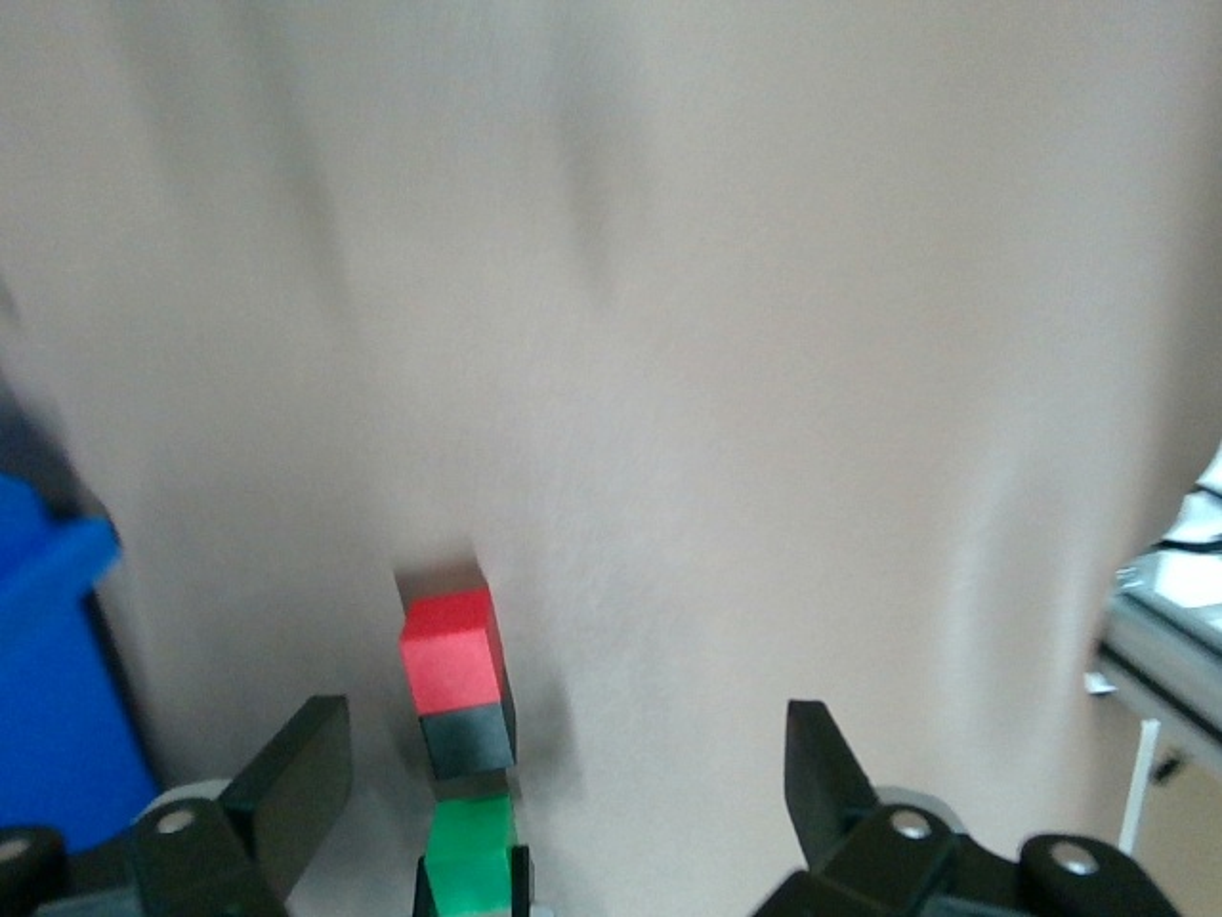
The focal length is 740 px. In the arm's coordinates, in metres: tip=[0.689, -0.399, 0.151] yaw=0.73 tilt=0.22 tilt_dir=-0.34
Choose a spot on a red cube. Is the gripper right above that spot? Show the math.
Red cube: pixel (451, 650)
Where the gripper would land: (551, 515)
Offset right in the picture ≈ -0.039 m
Offset up in the picture ≈ -0.033 m
Picture right, in the arm's axes = (cos(yaw), sin(yaw)) = (cos(0.73), sin(0.73)) = (0.745, 0.667)
Picture up, in the arm's axes = (-sin(yaw), cos(yaw)) = (-0.667, 0.745)
Move = offset right × picture right + offset up × picture up = -0.039 × (0.745, 0.667) + (-0.033) × (-0.667, 0.745) = (-0.007, -0.051) m
Target = tip + move = (0.689, -0.399) + (-0.007, -0.051) = (0.682, -0.450) m
Distance to move = √((-0.007)² + (-0.051)²) = 0.051 m
Lined up (within 0.02 m)? 0.051 ≥ 0.02, so no
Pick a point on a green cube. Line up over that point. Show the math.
Green cube: pixel (472, 835)
Where the gripper would land: (551, 515)
Offset right in the picture ≈ -0.039 m
Offset up in the picture ≈ -0.126 m
Picture right, in the arm's axes = (cos(yaw), sin(yaw)) = (cos(0.73), sin(0.73)) = (0.745, 0.667)
Picture up, in the arm's axes = (-sin(yaw), cos(yaw)) = (-0.667, 0.745)
Move = offset right × picture right + offset up × picture up = -0.039 × (0.745, 0.667) + (-0.126) × (-0.667, 0.745) = (0.055, -0.120) m
Target = tip + move = (0.689, -0.399) + (0.055, -0.120) = (0.744, -0.519) m
Distance to move = √(0.055² + (-0.120)²) = 0.132 m
Lined up to begin with (within 0.02 m)? 0.132 ≥ 0.02, so no
